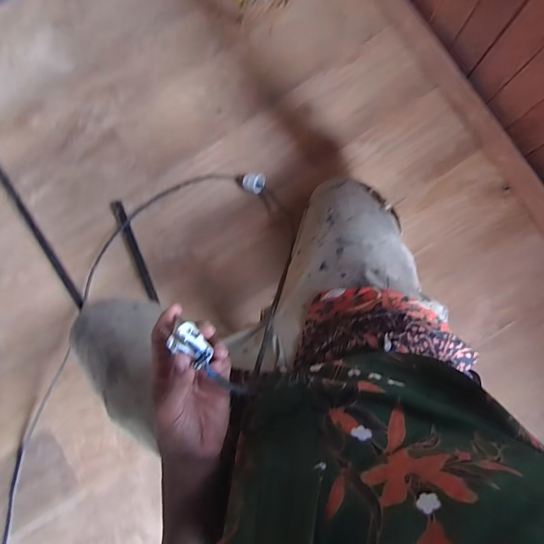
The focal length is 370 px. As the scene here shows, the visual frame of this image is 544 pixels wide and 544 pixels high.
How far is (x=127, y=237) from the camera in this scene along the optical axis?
0.83 metres

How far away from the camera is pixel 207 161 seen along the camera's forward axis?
0.83 meters

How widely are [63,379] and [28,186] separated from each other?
0.45m

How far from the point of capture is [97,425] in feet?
2.63

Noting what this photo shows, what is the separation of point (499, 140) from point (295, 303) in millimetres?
563

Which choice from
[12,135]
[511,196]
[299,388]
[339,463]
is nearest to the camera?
[339,463]

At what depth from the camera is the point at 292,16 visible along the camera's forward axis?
825 millimetres

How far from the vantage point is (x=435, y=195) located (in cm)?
77.3

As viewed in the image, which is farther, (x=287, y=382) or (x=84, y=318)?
(x=84, y=318)

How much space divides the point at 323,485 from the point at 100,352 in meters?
0.41

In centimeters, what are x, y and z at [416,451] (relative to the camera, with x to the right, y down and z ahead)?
(11.1, 13.8, 28.1)

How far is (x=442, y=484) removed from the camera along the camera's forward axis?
0.23 metres

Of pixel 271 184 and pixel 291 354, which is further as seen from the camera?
pixel 271 184

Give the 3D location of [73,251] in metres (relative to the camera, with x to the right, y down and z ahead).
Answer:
(-0.444, -0.046, 0.818)

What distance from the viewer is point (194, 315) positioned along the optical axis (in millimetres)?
810

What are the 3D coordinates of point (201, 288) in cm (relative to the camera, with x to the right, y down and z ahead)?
(-15.9, 3.7, 81.6)

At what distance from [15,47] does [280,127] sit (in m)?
0.66

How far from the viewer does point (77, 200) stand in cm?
83.1

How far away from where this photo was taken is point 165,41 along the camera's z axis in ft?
2.81

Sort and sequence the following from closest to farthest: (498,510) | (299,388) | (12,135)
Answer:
(498,510)
(299,388)
(12,135)

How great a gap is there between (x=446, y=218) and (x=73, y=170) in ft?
2.77

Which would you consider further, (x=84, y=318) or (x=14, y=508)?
(x=14, y=508)

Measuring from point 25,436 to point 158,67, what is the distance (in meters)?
0.89
